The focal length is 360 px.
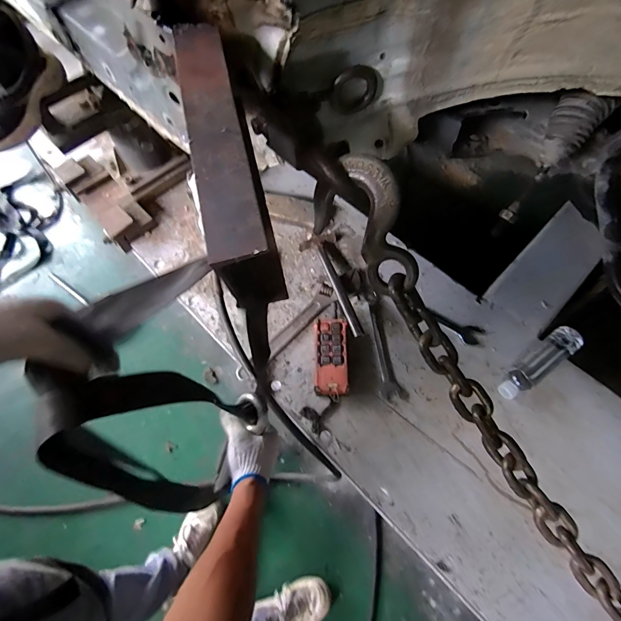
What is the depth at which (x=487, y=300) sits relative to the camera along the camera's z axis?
85.2cm

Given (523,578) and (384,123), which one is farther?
(523,578)

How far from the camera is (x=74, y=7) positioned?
24.55 inches

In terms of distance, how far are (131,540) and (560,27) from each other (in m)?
1.475

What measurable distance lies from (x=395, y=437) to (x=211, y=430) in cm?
77.3

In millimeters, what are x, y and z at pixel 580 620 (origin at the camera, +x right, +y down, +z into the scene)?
(435, 500, 585)

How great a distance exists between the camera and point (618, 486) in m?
0.676

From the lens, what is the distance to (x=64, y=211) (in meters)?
1.766

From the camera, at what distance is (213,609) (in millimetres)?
354

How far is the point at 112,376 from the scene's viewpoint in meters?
0.394

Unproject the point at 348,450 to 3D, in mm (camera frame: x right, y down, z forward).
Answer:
(74, 273, 705)

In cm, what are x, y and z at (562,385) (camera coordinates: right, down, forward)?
(52.5, 15.6, 75.7)

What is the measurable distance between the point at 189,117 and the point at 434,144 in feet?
5.984

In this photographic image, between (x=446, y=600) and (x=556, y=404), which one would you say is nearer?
(x=556, y=404)

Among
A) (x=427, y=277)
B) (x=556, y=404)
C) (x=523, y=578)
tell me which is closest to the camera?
(x=523, y=578)

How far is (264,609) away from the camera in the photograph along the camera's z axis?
3.116 feet

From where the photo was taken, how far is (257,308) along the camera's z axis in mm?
365

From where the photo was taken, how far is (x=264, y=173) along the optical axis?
1.046 metres

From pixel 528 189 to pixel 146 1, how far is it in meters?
1.193

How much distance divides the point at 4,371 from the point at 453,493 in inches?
63.75

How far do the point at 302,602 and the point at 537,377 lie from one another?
83.3cm

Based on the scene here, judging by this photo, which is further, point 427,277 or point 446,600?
point 446,600

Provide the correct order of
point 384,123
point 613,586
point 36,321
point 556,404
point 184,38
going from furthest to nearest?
point 556,404 > point 384,123 > point 613,586 > point 184,38 > point 36,321
